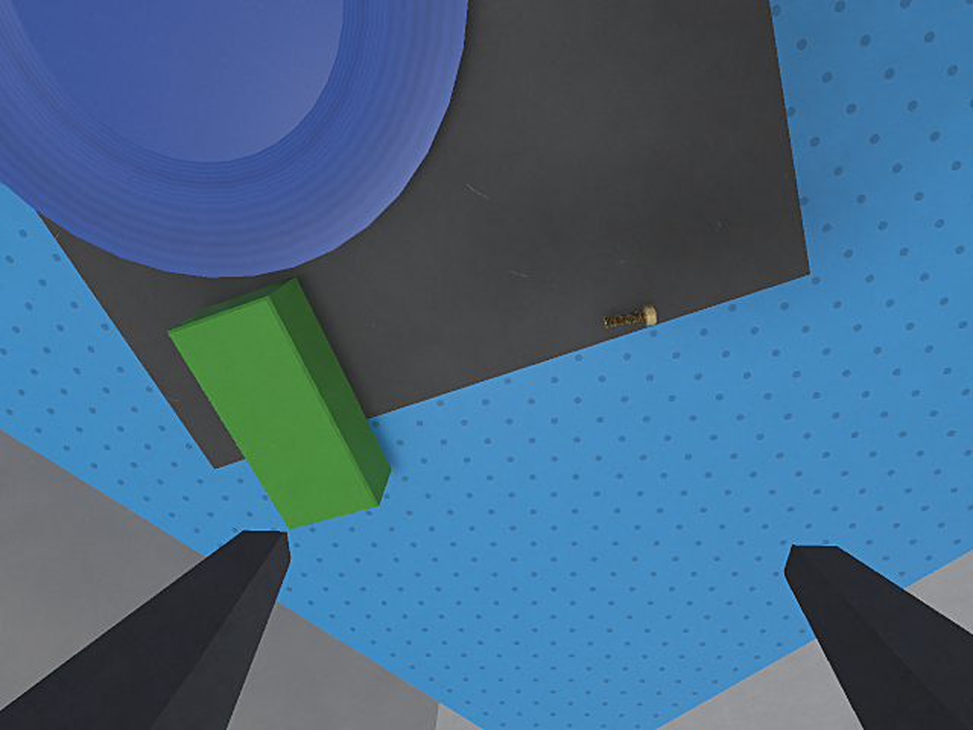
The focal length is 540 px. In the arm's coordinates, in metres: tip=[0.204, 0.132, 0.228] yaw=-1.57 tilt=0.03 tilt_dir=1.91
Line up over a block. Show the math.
Block: at (286, 403)
Going straight down, the gripper lands at: (521, 273)
Offset right in the image ~ -0.120 m
Offset up in the image ~ -0.063 m
Image right, in the arm's axes = (cos(yaw), sin(yaw)) = (cos(-1.57), sin(-1.57)) = (0.001, -1.000)
Image up, in the arm's axes = (-sin(yaw), cos(yaw)) = (1.000, 0.001)
Move = offset right * image right + offset up * image up = -0.120 * (0.001, -1.000) + (-0.063) * (1.000, 0.001) = (-0.063, 0.120) m
Target = tip + move = (0.204, 0.132) + (-0.063, 0.120) = (0.141, 0.252) m
Distance to move = sqrt((-0.063)**2 + 0.120**2) = 0.136 m
Lined up to begin with (within 0.02 m)? 0.136 >= 0.02, so no
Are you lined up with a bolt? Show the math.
Bolt: at (633, 318)
Going straight down, the gripper lands at: (521, 273)
Offset right in the image ~ 0.060 m
Offset up in the image ~ -0.020 m
Image right, in the arm's axes = (cos(yaw), sin(yaw)) = (cos(-1.57), sin(-1.57)) = (0.001, -1.000)
Image up, in the arm's axes = (-sin(yaw), cos(yaw)) = (1.000, 0.001)
Move = offset right * image right + offset up * image up = 0.060 * (0.001, -1.000) + (-0.020) * (1.000, 0.001) = (-0.020, -0.060) m
Target = tip + move = (0.204, 0.132) + (-0.020, -0.060) = (0.184, 0.072) m
Distance to move = sqrt((-0.020)**2 + (-0.060)**2) = 0.063 m
Lined up (within 0.02 m)? 0.063 >= 0.02, so no
